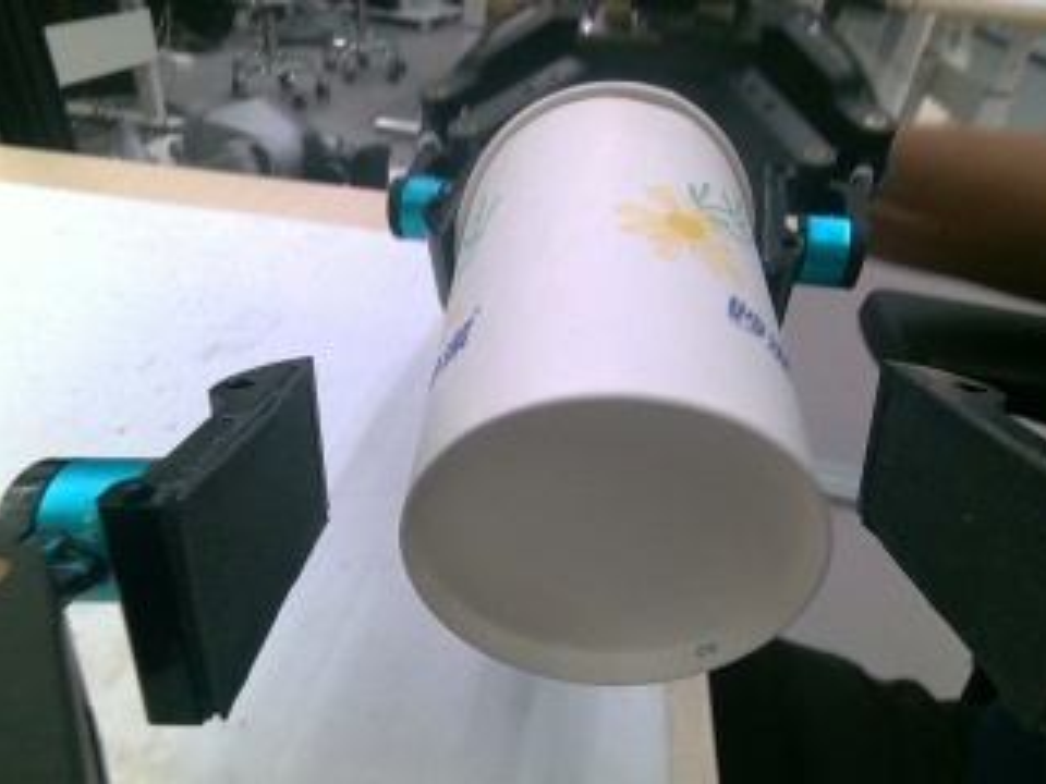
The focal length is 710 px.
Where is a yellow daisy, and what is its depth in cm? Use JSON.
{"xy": [671, 220], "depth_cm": 10.8}
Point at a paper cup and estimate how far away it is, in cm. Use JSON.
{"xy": [612, 530], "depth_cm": 9.1}
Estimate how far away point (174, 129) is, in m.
2.269
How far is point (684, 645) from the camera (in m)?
0.102
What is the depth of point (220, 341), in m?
0.350
